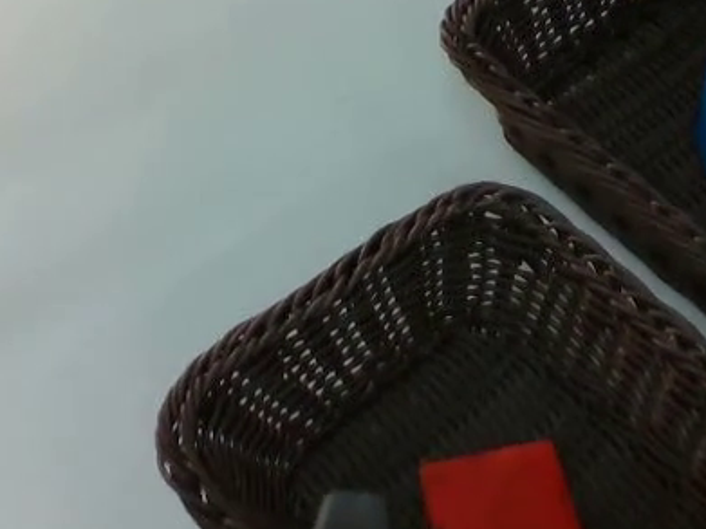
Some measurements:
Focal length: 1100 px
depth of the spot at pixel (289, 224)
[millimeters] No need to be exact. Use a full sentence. Relative to the camera, the spot at pixel (289, 224) sits at a depth of 548 mm.
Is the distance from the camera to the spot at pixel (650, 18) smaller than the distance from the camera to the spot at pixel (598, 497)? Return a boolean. false
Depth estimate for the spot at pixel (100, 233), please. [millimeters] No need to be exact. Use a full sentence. The spot at pixel (100, 233) appears at a camera distance of 553 mm.
